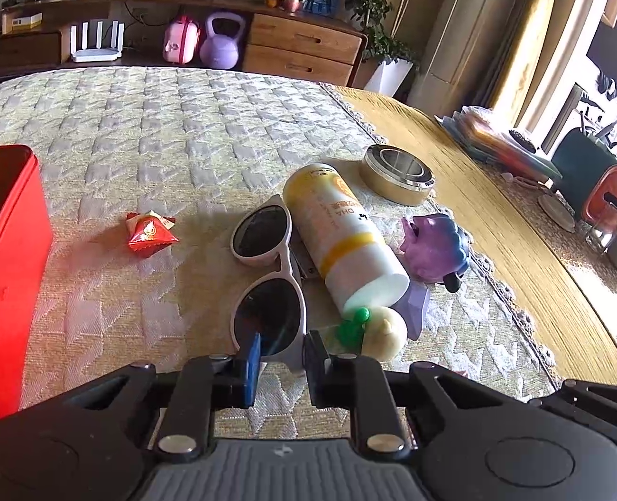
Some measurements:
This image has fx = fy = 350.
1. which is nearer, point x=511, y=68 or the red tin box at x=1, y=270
Looking at point x=511, y=68 and the red tin box at x=1, y=270, the camera sits closer to the red tin box at x=1, y=270.
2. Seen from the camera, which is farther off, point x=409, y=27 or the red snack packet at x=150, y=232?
Comparing how far point x=409, y=27 and the red snack packet at x=150, y=232 are from the camera, the farther is point x=409, y=27.
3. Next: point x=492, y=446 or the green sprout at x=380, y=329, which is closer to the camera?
In the comparison between point x=492, y=446 and the green sprout at x=380, y=329, the closer to the camera is point x=492, y=446.
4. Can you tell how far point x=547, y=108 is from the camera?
The distance between the lens and point x=547, y=108 is 1.421 meters.
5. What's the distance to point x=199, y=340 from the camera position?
The z-distance from the camera to point x=199, y=340 is 0.173 meters.
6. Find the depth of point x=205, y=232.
Point x=205, y=232 lies at roughly 0.229 meters from the camera.
